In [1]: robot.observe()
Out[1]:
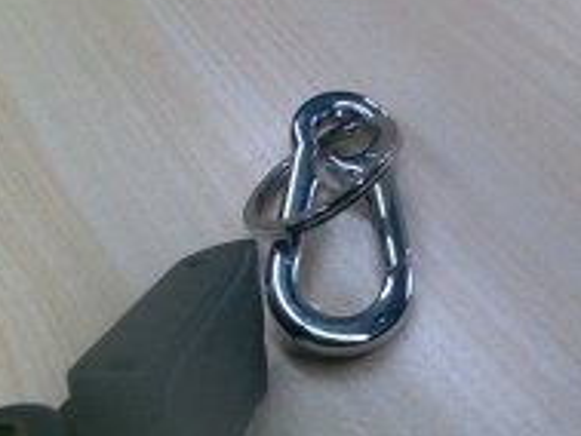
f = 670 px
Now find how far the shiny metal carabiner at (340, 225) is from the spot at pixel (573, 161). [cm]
4.5 cm

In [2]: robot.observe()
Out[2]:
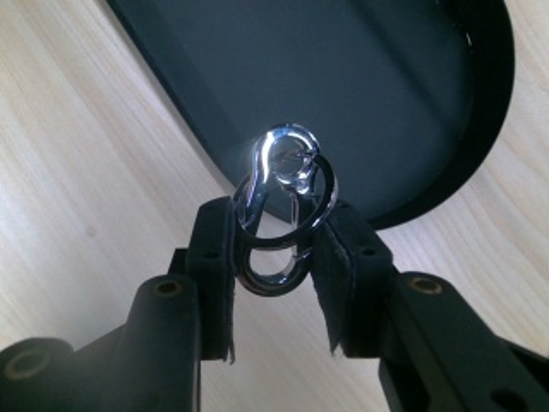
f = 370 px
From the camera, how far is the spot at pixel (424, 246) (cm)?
22.0 cm

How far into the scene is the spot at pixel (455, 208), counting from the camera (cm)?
22.1 cm

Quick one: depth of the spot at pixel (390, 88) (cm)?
21.0 cm

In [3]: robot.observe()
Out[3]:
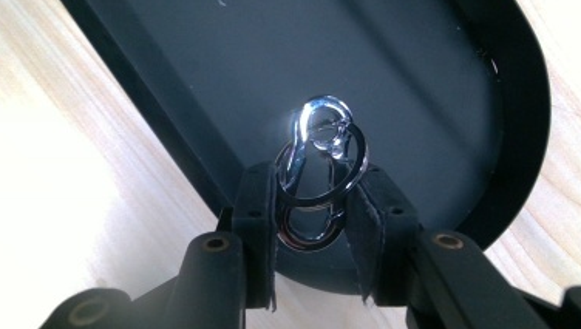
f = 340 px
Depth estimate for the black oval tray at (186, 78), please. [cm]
17.1 cm

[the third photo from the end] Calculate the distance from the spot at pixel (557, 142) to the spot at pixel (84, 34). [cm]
10.4 cm

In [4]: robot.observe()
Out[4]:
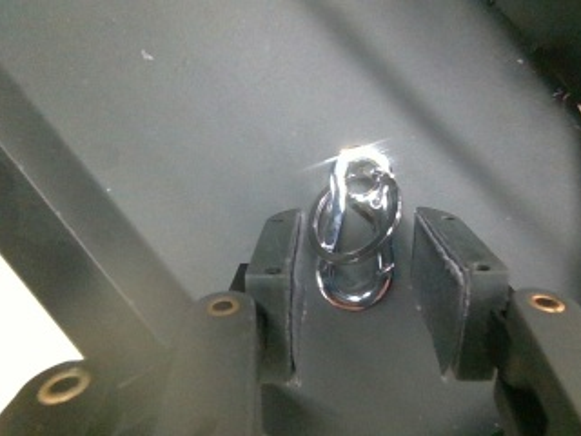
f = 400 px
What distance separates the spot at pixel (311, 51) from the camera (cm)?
12.6 cm

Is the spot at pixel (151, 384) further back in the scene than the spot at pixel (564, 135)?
nope

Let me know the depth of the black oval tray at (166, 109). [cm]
13.1 cm

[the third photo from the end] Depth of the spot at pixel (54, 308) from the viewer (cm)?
20.2 cm

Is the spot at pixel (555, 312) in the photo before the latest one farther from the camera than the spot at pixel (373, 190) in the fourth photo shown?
nope

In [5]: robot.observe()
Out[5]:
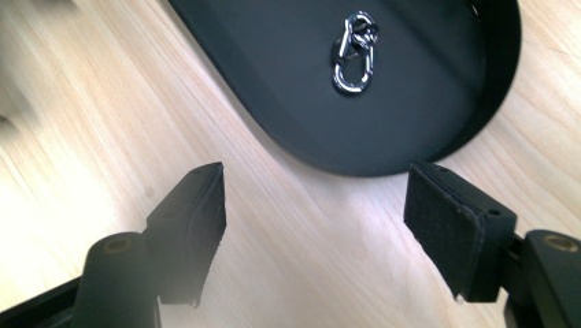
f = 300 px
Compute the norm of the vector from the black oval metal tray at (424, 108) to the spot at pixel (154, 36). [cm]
18.1 cm

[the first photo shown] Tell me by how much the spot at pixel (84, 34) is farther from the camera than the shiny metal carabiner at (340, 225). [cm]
3.8 cm

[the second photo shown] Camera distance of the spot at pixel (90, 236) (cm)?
20.1 cm

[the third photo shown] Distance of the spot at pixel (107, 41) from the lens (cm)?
17.1 cm

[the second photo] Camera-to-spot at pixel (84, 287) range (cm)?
20.2 cm

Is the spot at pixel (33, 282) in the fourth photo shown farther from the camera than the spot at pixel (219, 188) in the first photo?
nope

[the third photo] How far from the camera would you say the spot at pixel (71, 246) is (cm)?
17.3 cm

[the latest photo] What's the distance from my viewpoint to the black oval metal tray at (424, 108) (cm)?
18.1 cm

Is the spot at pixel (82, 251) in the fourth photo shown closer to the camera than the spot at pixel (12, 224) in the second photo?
yep

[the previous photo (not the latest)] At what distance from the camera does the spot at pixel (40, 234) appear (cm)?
12.3 cm

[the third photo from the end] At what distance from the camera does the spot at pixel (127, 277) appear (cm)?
17.3 cm

